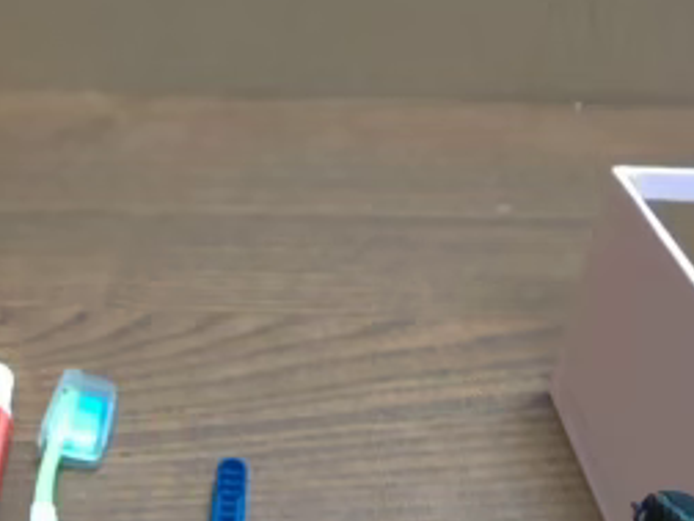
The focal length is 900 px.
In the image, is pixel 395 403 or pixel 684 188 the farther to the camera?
pixel 395 403

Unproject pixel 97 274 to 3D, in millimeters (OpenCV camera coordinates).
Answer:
(-119, 7, 416)

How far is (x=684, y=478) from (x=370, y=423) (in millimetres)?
115

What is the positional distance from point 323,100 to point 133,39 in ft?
0.445

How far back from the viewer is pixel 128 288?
16.15 inches

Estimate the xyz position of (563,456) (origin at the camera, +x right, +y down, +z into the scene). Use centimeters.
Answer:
(7.9, 7.2, 35.6)

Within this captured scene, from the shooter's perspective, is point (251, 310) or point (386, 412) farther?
point (251, 310)

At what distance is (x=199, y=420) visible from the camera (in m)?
0.346

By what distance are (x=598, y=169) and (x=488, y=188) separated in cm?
7.8

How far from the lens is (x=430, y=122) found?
59.9 cm

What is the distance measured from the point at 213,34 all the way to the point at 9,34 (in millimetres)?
136

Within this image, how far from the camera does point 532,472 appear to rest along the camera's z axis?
0.347 m

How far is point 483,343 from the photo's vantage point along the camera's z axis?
1.341ft

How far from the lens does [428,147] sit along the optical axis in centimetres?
56.7

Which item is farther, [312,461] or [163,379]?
[163,379]

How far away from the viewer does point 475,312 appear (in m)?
0.426

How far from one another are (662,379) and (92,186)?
31.3 centimetres

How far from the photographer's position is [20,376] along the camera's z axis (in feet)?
1.156

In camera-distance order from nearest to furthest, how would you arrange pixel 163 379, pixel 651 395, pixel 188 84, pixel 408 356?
1. pixel 651 395
2. pixel 163 379
3. pixel 408 356
4. pixel 188 84

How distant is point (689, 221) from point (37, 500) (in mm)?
247

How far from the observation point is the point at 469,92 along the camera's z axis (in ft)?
2.083

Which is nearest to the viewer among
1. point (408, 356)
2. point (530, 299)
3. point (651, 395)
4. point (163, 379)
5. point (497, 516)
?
point (651, 395)

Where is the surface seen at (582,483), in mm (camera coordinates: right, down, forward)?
(83, 80, 345)
